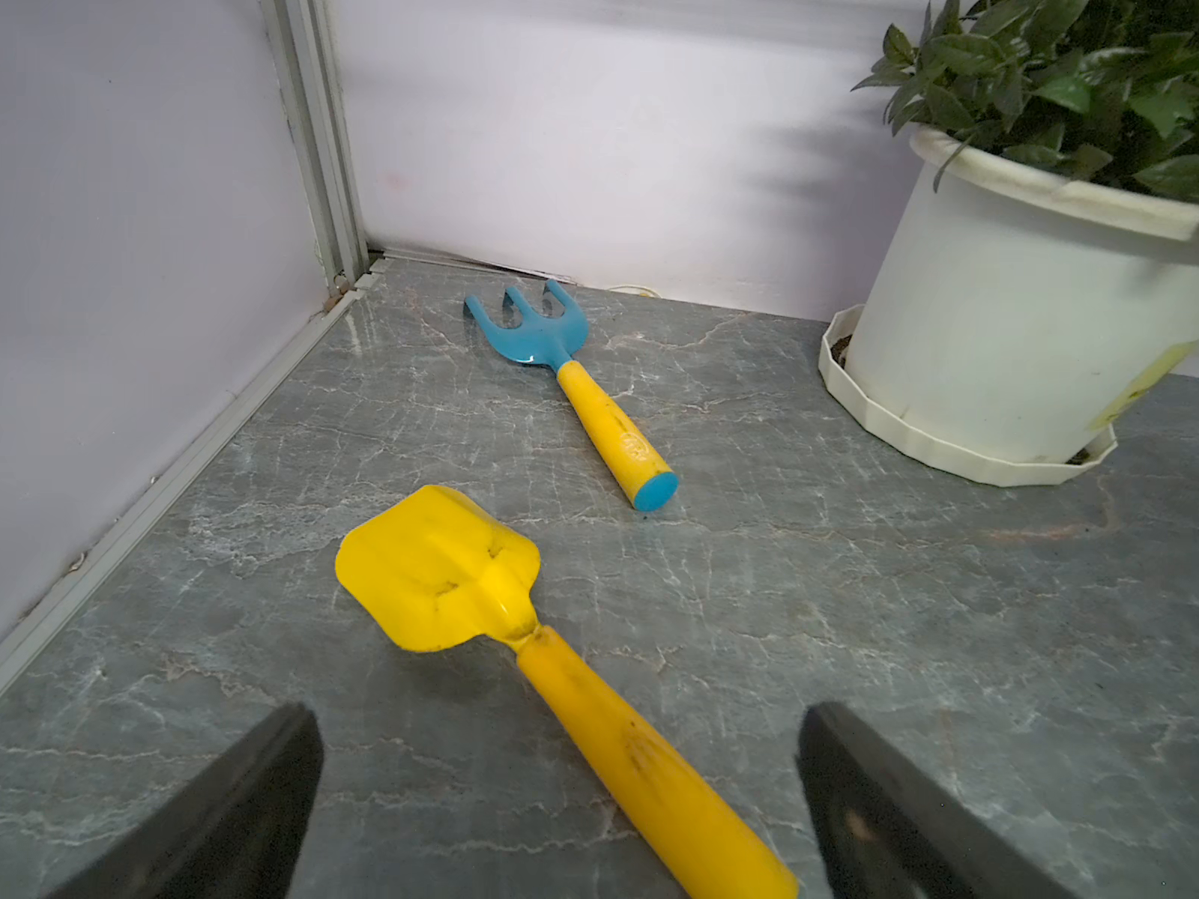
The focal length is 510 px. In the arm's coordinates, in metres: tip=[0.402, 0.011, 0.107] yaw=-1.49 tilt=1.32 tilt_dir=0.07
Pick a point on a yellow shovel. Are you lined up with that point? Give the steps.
Yellow shovel: at (439, 567)
Spot straight below the gripper: (532, 860)
Offset right in the image ≈ -0.041 m
Offset up in the image ≈ 0.082 m
Image right, in the arm's axes = (cos(yaw), sin(yaw)) = (cos(-1.49), sin(-1.49)) = (0.081, -0.997)
Image up, in the arm's axes = (-sin(yaw), cos(yaw)) = (0.997, 0.081)
Move = offset right * image right + offset up * image up = -0.041 * (0.081, -0.997) + 0.082 * (0.997, 0.081) = (0.078, 0.048) m
New position = tip + move = (0.402, 0.011) + (0.078, 0.048) = (0.480, 0.059) m
Length of the move = sqrt(0.078^2 + 0.048^2) = 0.092 m
Lined up (within 0.02 m)? 0.092 >= 0.02, so no
